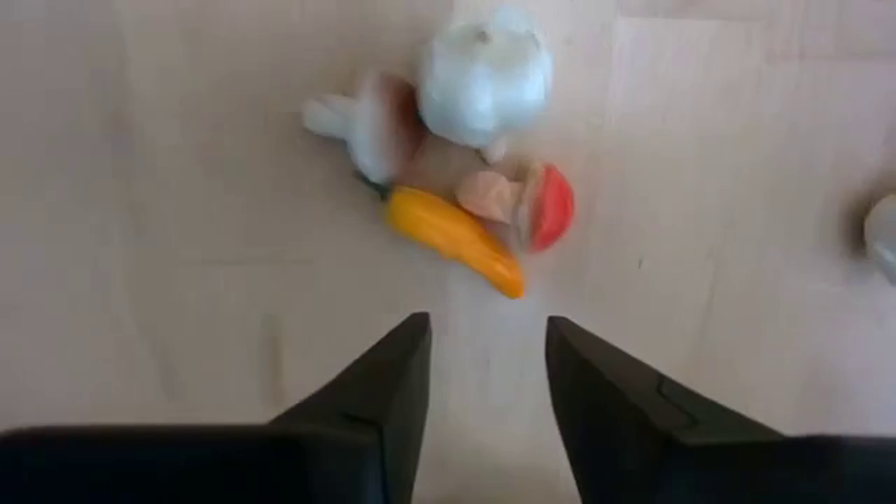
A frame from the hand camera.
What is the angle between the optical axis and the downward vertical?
20 degrees
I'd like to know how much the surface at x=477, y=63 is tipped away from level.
35 degrees
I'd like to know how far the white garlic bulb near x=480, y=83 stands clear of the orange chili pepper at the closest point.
19 millimeters
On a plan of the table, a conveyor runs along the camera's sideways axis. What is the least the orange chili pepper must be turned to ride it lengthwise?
35 degrees
